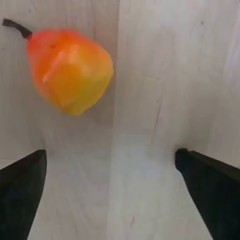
How big a vertical shift, in the tool frame, aims the gripper at the small orange-red fruit located at 70,68, in millimetres?

46 mm up

How far left or right of the fingertips is the small orange-red fruit located at 70,68, in millimetres?

18 mm left

